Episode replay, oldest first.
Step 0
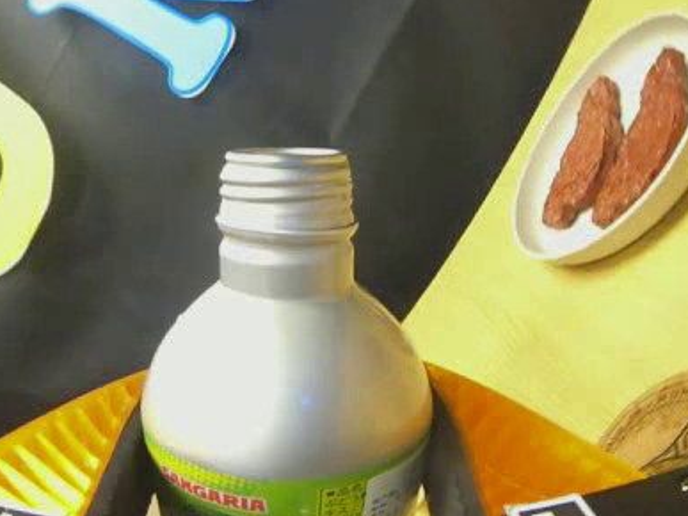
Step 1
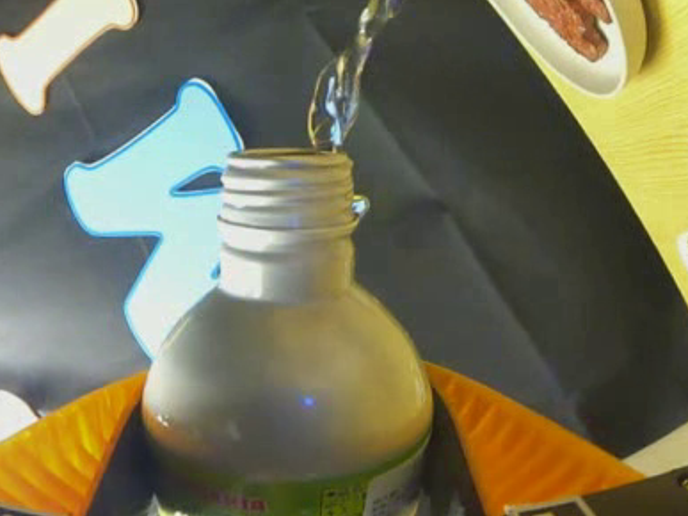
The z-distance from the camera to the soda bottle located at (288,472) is 10 centimeters.
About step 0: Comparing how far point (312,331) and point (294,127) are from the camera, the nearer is point (312,331).
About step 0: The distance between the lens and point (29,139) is 59 centimeters.
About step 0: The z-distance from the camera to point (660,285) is 25 centimeters.
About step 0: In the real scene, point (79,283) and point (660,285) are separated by 58 centimeters, point to point.
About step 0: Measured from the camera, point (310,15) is 57 centimeters away.
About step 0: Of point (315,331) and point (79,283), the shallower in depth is point (315,331).
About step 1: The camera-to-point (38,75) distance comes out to 73 centimeters.
